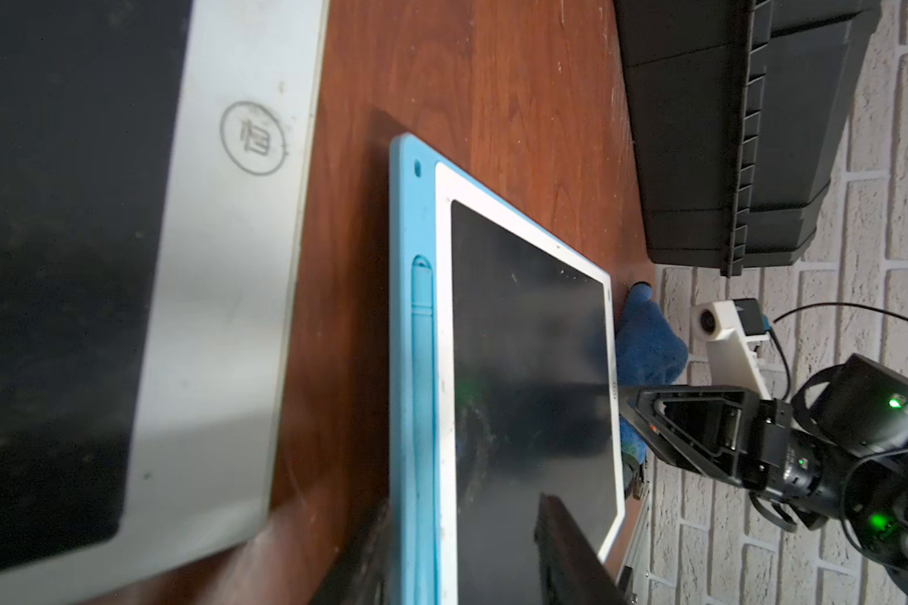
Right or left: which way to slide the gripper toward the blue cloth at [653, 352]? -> right
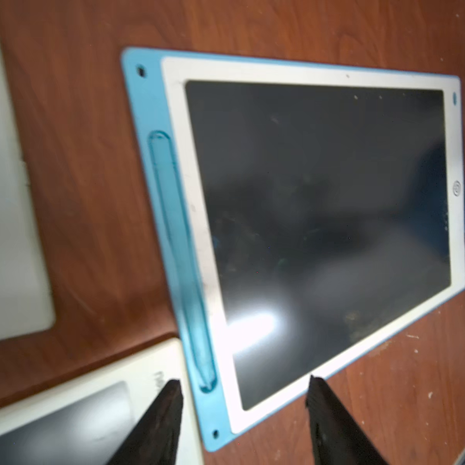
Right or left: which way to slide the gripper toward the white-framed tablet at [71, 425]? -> left
